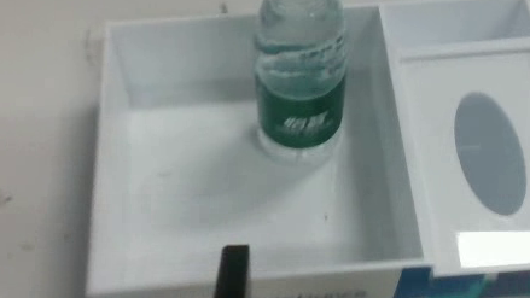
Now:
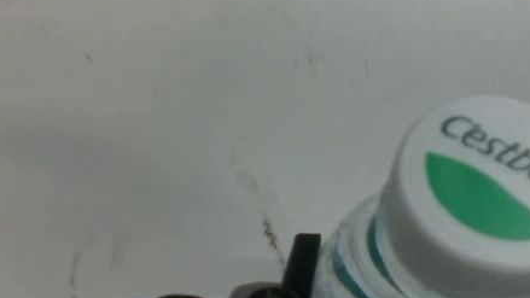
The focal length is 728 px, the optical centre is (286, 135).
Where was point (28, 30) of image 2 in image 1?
out of view
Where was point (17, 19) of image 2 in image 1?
out of view
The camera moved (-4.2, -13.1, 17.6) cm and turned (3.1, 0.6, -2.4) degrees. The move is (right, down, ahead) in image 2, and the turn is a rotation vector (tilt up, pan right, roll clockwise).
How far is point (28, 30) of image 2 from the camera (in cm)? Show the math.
Match in image 1: out of view, so can't triangulate
Estimated depth: about 53.1 cm
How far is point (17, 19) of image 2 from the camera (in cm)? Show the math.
Match in image 1: out of view, so can't triangulate
Estimated depth: about 53.7 cm
